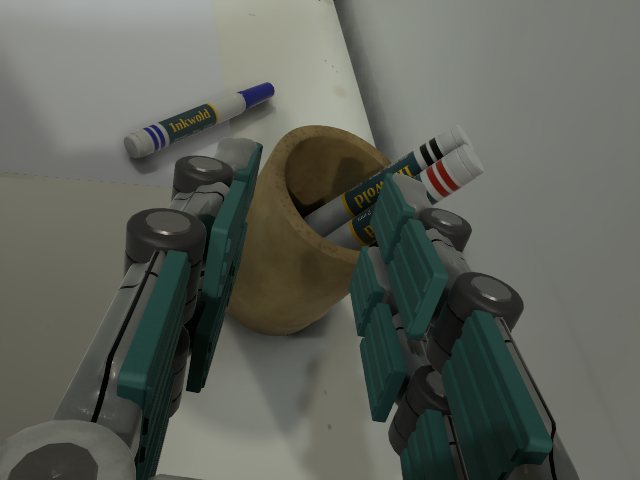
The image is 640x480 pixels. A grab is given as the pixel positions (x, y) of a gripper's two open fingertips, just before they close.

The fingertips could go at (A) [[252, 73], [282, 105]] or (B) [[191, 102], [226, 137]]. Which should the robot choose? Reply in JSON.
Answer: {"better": "B", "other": "off_balance"}

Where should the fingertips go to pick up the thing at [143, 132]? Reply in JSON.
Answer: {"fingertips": [[191, 102], [223, 139]]}

